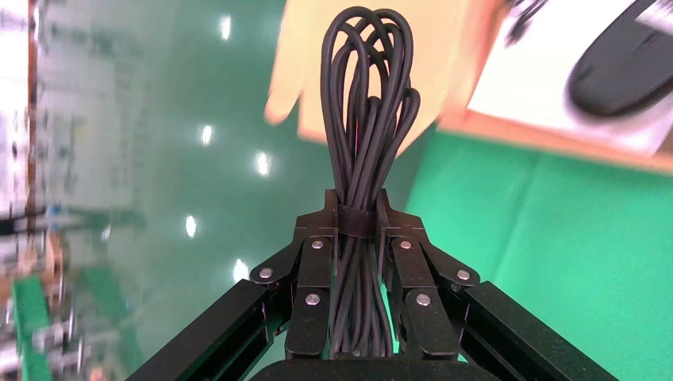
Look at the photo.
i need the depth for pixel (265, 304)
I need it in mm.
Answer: 97
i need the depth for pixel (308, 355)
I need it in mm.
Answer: 76
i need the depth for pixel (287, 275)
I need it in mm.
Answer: 106
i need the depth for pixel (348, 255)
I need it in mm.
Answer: 150
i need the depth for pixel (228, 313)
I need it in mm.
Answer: 88
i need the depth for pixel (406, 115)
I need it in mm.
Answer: 153
